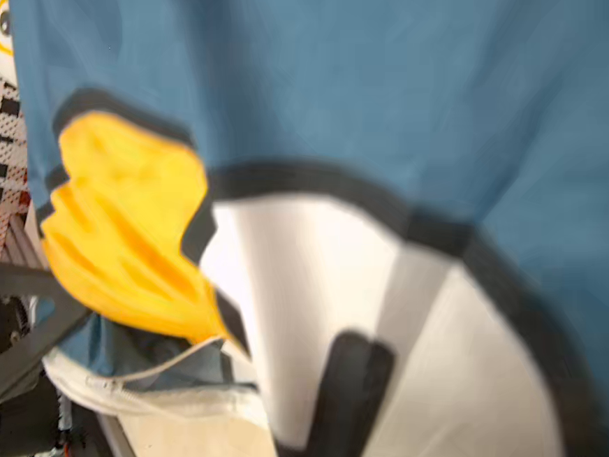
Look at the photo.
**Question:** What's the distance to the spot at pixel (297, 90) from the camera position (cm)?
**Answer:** 8 cm

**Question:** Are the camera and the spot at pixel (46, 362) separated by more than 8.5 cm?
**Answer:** yes

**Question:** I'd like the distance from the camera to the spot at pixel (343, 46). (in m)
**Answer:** 0.08 m

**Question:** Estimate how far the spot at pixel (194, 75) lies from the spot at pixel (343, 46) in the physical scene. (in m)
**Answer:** 0.03 m

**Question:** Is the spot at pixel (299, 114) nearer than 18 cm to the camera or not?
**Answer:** yes

